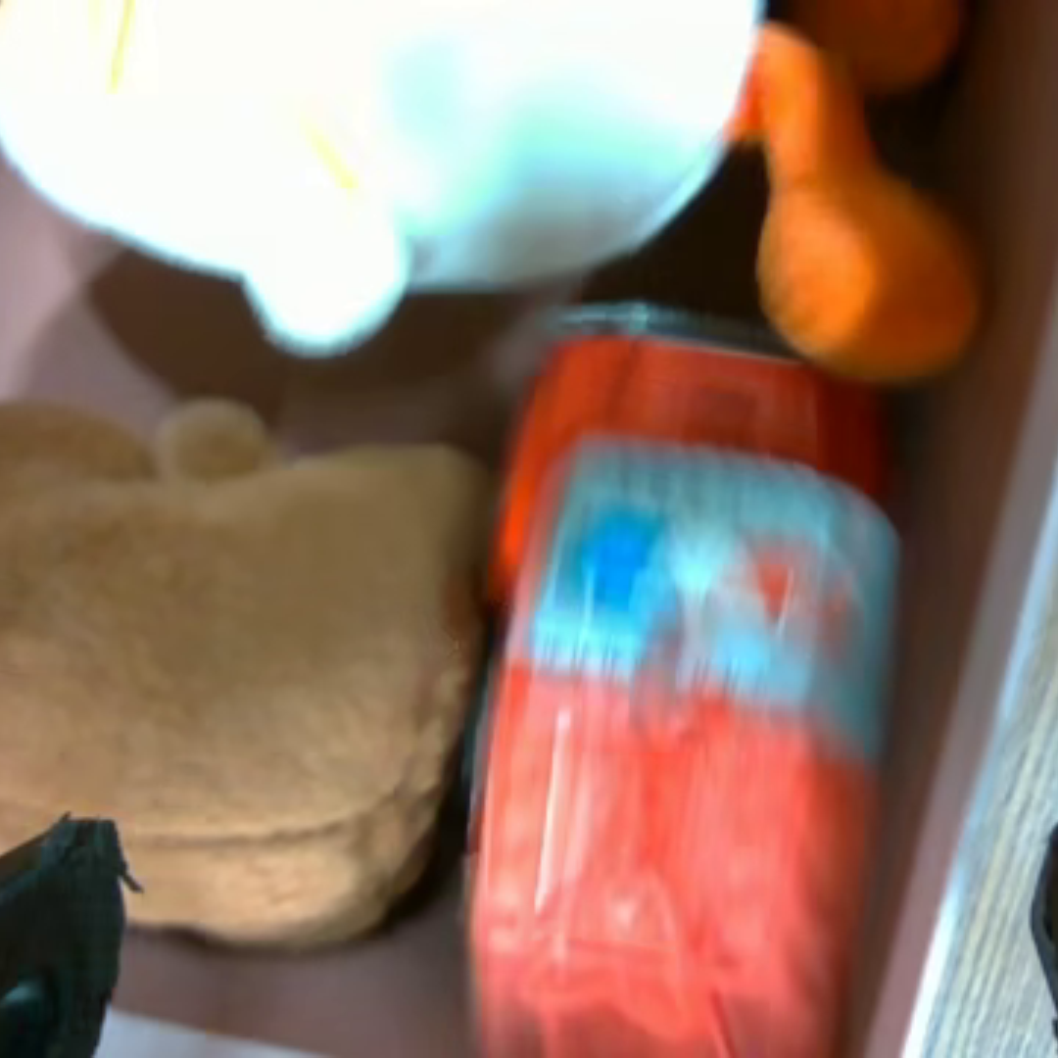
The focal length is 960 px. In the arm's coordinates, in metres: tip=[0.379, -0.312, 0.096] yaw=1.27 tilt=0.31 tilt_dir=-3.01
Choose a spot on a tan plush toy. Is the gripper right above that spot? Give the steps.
Tan plush toy: at (124, 662)
Spot straight below the gripper: (603, 759)
Error right in the picture ≈ -0.065 m
Error up in the picture ≈ 0.009 m
Picture right, in the arm's axes = (cos(yaw), sin(yaw)) = (cos(1.27), sin(1.27)) = (0.296, 0.955)
Picture up, in the arm's axes = (-sin(yaw), cos(yaw)) = (-0.955, 0.296)
Move = error right × picture right + error up × picture up = -0.065 × (0.296, 0.955) + 0.009 × (-0.955, 0.296) = (-0.028, -0.059) m
Target = tip + move = (0.379, -0.312) + (-0.028, -0.059) = (0.351, -0.371) m
Length of the move = √((-0.028)² + (-0.059)²) = 0.065 m
Lined up (within 0.02 m)? 0.065 ≥ 0.02, so no
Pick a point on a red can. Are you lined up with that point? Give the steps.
Red can: at (689, 692)
Spot straight below the gripper: (603, 759)
Error right in the picture ≈ 0.011 m
Error up in the picture ≈ 0.009 m
Picture right, in the arm's axes = (cos(yaw), sin(yaw)) = (cos(1.27), sin(1.27)) = (0.296, 0.955)
Picture up, in the arm's axes = (-sin(yaw), cos(yaw)) = (-0.955, 0.296)
Move = error right × picture right + error up × picture up = 0.011 × (0.296, 0.955) + 0.009 × (-0.955, 0.296) = (-0.005, 0.013) m
Target = tip + move = (0.379, -0.312) + (-0.005, 0.013) = (0.374, -0.299) m
Length of the move = √((-0.005)² + 0.013²) = 0.014 m
Lined up (within 0.02 m)? 0.014 < 0.02, so yes
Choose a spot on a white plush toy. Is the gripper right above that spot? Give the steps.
White plush toy: at (362, 119)
Spot straight below the gripper: (603, 759)
Error right in the picture ≈ -0.034 m
Error up in the picture ≈ 0.080 m
Picture right, in the arm's axes = (cos(yaw), sin(yaw)) = (cos(1.27), sin(1.27)) = (0.296, 0.955)
Picture up, in the arm's axes = (-sin(yaw), cos(yaw)) = (-0.955, 0.296)
Move = error right × picture right + error up × picture up = -0.034 × (0.296, 0.955) + 0.080 × (-0.955, 0.296) = (-0.086, -0.009) m
Target = tip + move = (0.379, -0.312) + (-0.086, -0.009) = (0.293, -0.321) m
Length of the move = √((-0.086)² + (-0.009)²) = 0.086 m
Lined up (within 0.02 m)? 0.086 ≥ 0.02, so no
